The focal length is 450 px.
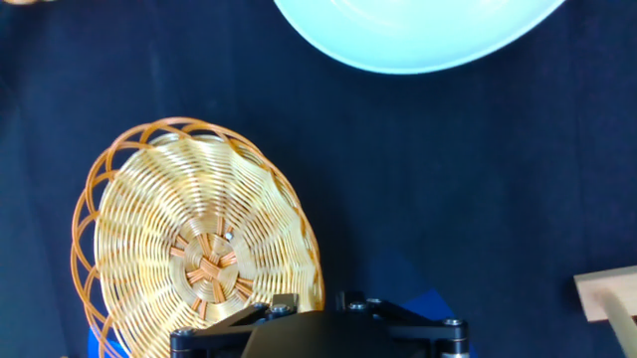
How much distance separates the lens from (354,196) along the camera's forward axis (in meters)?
0.29

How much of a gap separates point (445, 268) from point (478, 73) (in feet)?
0.38

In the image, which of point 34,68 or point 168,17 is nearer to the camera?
point 168,17

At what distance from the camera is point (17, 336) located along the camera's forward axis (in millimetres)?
454

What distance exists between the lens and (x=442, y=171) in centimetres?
27.1

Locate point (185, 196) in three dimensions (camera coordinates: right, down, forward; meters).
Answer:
(-0.102, 0.008, 0.336)

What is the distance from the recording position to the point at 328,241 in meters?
0.31

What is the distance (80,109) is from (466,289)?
340mm

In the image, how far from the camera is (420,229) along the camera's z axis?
280mm

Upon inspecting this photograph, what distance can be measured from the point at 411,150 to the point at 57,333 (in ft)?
1.24

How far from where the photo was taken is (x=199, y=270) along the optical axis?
1.110 feet

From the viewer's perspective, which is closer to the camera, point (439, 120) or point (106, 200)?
point (439, 120)

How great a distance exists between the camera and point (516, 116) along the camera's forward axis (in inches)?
9.92

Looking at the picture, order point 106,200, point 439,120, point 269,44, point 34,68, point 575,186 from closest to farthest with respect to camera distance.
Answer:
point 575,186
point 439,120
point 269,44
point 106,200
point 34,68

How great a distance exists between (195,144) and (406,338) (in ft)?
0.72

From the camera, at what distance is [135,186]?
33.9 centimetres

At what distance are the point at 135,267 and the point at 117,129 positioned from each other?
0.11 meters

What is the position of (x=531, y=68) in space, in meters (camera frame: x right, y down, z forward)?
(0.114, -0.064, 0.246)

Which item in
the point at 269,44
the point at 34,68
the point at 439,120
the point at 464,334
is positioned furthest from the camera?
the point at 34,68

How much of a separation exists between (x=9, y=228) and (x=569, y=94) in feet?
1.61

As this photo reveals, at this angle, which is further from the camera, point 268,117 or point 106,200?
point 106,200

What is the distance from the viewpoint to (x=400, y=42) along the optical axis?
261 mm

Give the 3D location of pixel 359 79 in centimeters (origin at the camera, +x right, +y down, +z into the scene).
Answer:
(2.4, -6.8, 28.6)
